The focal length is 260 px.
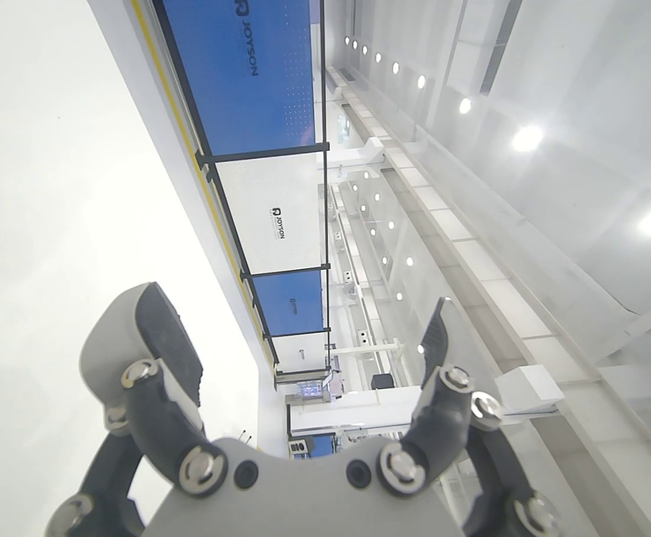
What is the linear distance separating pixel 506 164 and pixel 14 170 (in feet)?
13.82

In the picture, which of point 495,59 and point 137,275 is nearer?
point 137,275

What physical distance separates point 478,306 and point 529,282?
0.61 meters

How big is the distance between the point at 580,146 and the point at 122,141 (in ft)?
12.03

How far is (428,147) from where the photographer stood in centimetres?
475.1

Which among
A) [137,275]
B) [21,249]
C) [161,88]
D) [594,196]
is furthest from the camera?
[594,196]

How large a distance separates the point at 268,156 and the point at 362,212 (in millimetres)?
4554

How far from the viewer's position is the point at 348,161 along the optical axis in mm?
5169

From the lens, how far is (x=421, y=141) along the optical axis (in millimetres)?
4892

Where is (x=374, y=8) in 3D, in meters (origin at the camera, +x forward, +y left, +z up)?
(5.655, -0.960, 5.414)

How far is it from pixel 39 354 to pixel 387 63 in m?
6.89

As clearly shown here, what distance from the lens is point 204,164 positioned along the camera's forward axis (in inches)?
66.46

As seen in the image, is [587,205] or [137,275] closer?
[137,275]

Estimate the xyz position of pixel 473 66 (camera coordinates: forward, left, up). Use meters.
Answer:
(3.645, -1.861, 2.604)

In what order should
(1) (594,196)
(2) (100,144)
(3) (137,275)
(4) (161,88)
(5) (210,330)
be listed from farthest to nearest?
(1) (594,196) → (4) (161,88) → (5) (210,330) → (3) (137,275) → (2) (100,144)

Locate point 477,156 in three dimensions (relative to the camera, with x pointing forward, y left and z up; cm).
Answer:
(385.6, -201.5, 152.0)

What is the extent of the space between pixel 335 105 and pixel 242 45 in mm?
5828

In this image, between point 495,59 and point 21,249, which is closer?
point 21,249

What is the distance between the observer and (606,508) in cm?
245.3

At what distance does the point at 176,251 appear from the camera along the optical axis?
40.3 centimetres

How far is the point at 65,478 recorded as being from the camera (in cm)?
19.4

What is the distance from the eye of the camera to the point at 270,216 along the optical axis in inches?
75.22

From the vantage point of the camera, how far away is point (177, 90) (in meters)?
1.46
